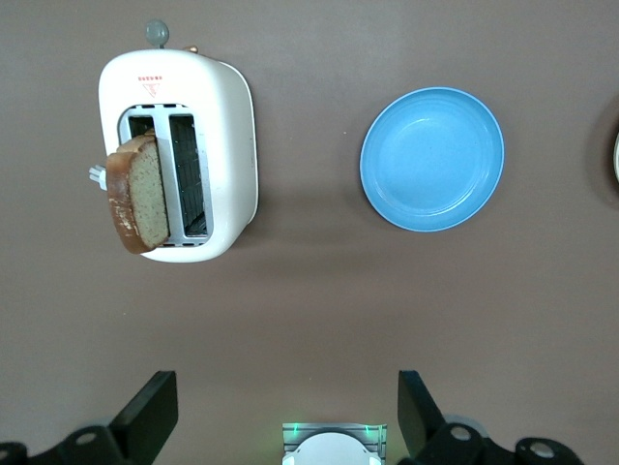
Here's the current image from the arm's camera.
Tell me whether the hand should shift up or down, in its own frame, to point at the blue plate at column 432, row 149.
Up.
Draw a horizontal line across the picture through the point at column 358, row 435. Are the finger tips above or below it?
Above.
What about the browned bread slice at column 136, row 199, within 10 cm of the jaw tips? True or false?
False.
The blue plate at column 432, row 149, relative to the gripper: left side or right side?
Right.
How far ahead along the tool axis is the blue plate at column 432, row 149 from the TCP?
15.0 in.
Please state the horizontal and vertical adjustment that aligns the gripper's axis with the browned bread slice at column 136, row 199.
5.9 in left, 3.2 in up.
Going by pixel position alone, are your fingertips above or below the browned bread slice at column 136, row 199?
Below.
